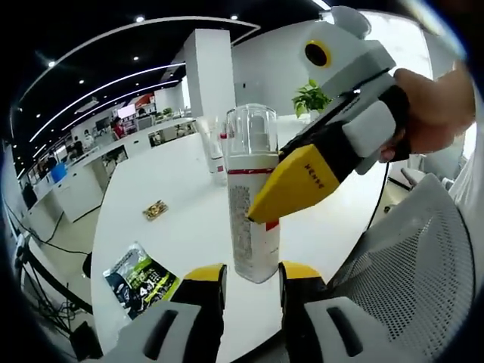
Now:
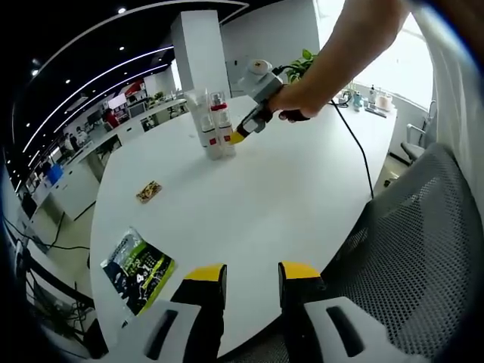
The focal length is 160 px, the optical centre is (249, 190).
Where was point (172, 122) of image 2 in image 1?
[179, 142]
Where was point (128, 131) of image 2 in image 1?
[135, 143]
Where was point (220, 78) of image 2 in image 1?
[228, 100]
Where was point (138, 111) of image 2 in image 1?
[146, 124]
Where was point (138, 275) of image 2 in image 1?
[142, 289]
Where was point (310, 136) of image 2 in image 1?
hidden
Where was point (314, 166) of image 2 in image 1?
hidden
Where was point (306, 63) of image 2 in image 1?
[312, 90]
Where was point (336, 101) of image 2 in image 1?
hidden
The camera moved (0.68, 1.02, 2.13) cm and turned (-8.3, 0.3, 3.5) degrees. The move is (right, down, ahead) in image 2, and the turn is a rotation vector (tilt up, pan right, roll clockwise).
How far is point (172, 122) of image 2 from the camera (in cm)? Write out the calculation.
Same point in image 1: (179, 142)
Lens distortion: too large to triangulate
Depth ≈ 85.0 cm
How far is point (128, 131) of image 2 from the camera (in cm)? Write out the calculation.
Same point in image 1: (135, 143)
Lens distortion: too large to triangulate
Depth ≈ 159.8 cm
